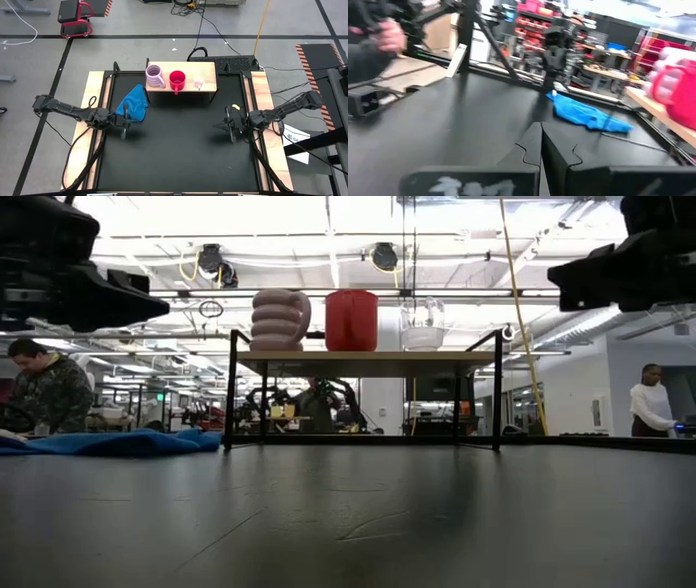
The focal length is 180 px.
end effector tip to the red mug at (x=674, y=93) distance (cm)	28
